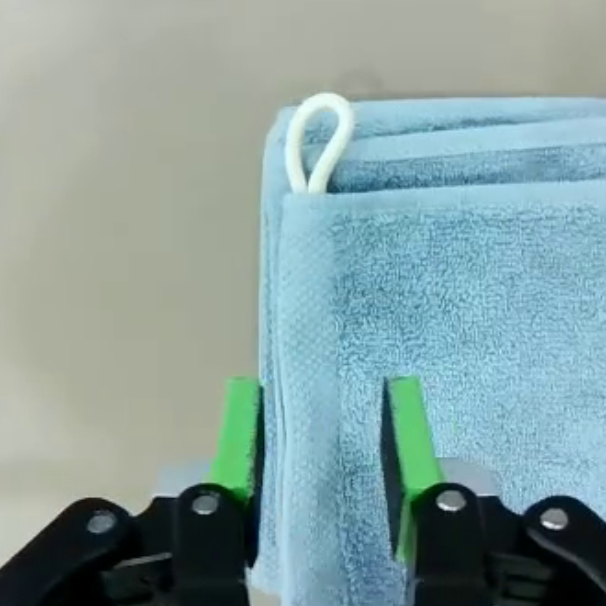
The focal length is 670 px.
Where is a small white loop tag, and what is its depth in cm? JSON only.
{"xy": [335, 103], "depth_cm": 20.2}
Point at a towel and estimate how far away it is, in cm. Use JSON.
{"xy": [592, 272], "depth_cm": 18.2}
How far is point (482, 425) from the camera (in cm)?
19.3
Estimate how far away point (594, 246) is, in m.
0.182
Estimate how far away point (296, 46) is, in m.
0.228
